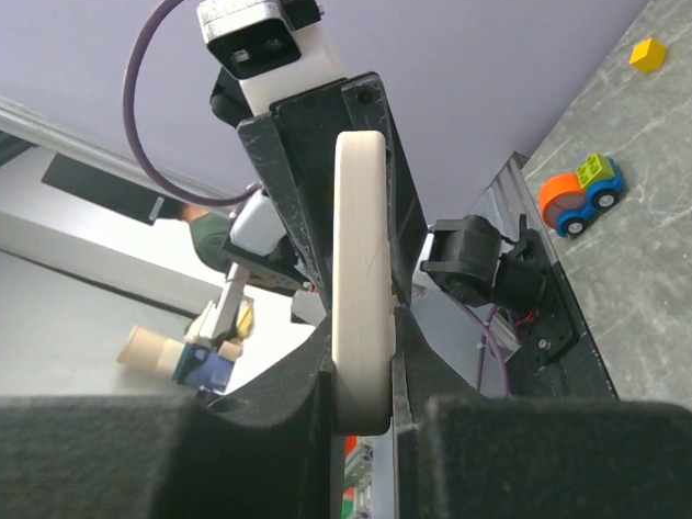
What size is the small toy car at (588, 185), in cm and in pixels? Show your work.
Actual size ≈ 9.9 cm
Opposite edges: (545, 223), (615, 163)
Size in pixels = √((615 - 545)² + (223 - 163)²) = 92 px
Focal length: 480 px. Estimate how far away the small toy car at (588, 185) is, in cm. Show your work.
Distance = focal length · actual size / size in pixels = 480 · 9.9 / 92 = 51.7 cm
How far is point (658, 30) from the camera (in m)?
0.57
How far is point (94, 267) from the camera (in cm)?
322.4
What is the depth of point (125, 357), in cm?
276.5
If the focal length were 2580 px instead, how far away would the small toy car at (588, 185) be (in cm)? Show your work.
Distance = focal length · actual size / size in pixels = 2580 · 9.9 / 92 = 277.6 cm
